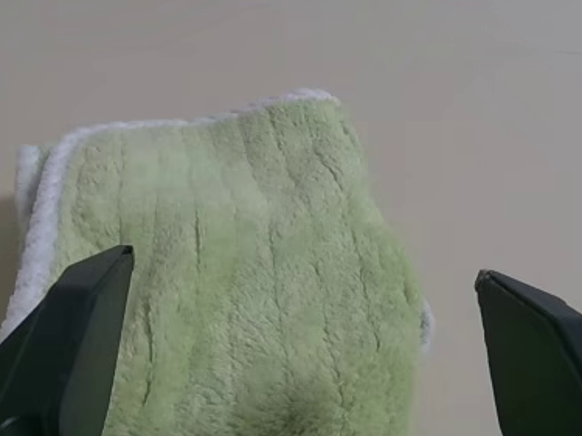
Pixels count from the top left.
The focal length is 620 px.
### Would you say the surface at (241, 430) is behind the surface at (576, 405), depth-wise, from the camera's view? (yes/no)
yes

### Estimate depth: the surface at (284, 425). Give it in mm.
The camera is 161 mm from the surface at (284, 425).

### please estimate depth for the surface at (6, 148)
Give it in mm.
The camera is 322 mm from the surface at (6, 148).

### How far is the surface at (31, 346) from where the picture was taken (mm)?
About 85 mm from the camera.

### Give me the range from the camera to the surface at (575, 418). Give it in mm.
Close to 89 mm.

### Now find how far the surface at (31, 346) is from the surface at (576, 405). Give it in mm.
Around 79 mm, point to point.

